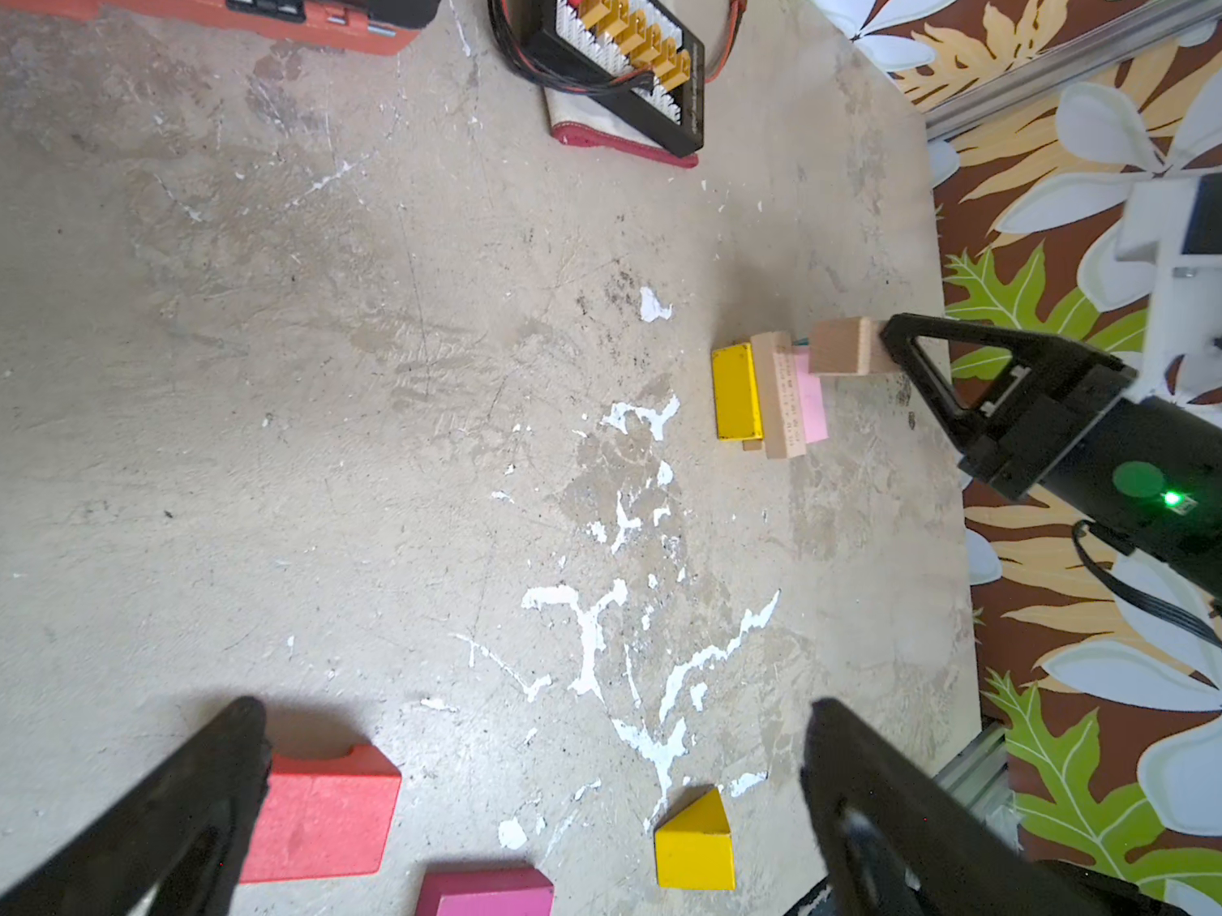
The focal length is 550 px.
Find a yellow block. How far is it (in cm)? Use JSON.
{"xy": [693, 843], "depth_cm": 29.9}
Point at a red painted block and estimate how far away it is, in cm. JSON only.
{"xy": [325, 819], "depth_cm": 17.8}
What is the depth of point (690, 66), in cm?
34.4
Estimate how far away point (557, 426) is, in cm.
28.8
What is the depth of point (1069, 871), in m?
0.416
